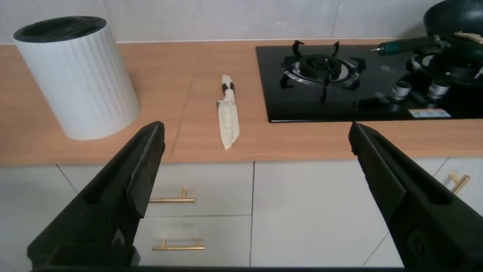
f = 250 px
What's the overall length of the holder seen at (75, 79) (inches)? about 9.0in
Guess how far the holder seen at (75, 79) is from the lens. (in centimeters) about 39.9cm
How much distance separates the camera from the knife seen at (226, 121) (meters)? about 0.504m
